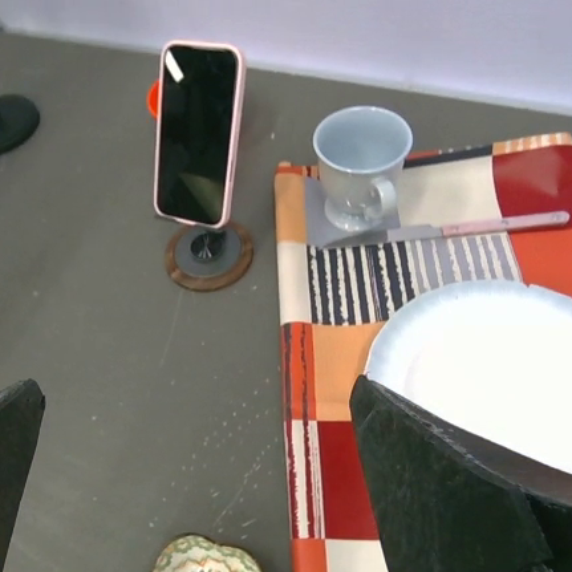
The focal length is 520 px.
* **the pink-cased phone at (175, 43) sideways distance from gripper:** Left by 2 cm.
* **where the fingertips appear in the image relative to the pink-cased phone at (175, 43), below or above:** Below.
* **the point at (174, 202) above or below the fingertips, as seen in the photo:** Above.
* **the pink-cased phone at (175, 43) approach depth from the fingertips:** 37 cm.
